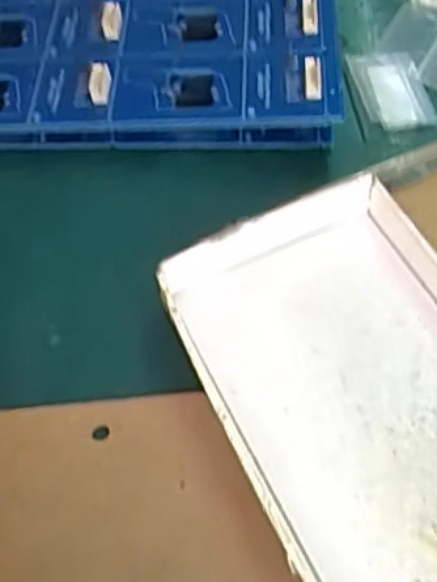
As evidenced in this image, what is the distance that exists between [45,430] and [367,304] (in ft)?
0.400

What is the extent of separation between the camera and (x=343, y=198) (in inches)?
11.41

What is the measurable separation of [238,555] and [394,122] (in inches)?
7.58

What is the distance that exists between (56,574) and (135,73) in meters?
0.201

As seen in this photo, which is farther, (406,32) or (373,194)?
(406,32)

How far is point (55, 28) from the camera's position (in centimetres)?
34.7

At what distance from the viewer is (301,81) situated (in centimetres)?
31.5

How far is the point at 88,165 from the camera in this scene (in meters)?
0.331

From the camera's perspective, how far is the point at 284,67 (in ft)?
1.057

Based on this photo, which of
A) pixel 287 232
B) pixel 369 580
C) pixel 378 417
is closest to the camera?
pixel 369 580

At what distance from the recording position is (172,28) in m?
0.344

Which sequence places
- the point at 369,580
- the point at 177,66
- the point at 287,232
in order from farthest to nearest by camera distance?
the point at 177,66, the point at 287,232, the point at 369,580

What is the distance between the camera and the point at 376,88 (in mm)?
341

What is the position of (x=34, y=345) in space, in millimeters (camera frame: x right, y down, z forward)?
(-68, 20, 285)

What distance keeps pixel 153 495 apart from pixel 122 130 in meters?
0.152

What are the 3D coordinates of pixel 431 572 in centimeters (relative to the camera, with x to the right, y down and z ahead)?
(6.4, 8.4, 23.6)

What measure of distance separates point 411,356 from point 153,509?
10.2 centimetres

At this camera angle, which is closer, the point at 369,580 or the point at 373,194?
the point at 369,580

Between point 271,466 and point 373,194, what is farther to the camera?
point 373,194

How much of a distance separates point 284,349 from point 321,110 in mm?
103

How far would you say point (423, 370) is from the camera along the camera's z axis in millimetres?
267

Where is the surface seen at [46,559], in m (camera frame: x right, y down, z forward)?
(-0.053, 0.082, 0.243)

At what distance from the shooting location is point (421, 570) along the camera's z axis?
23.6 centimetres
